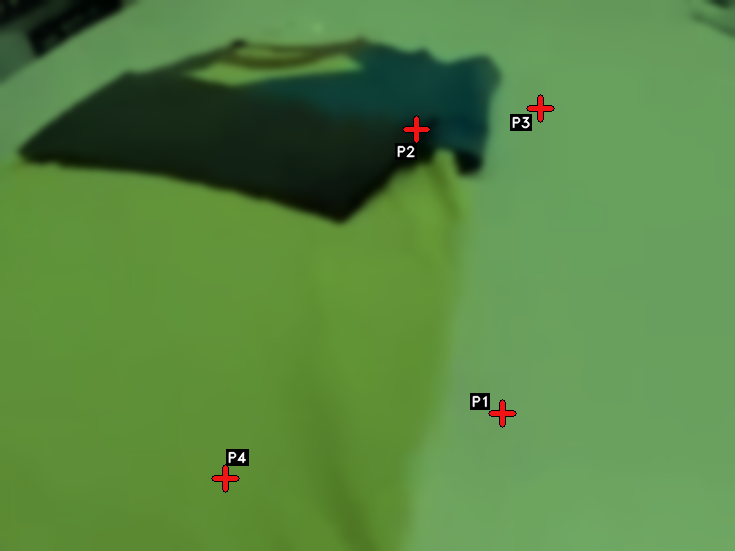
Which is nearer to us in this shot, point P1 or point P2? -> point P1
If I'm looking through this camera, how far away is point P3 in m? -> 0.318 m
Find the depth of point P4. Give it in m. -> 0.142 m
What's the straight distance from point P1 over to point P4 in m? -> 0.091 m
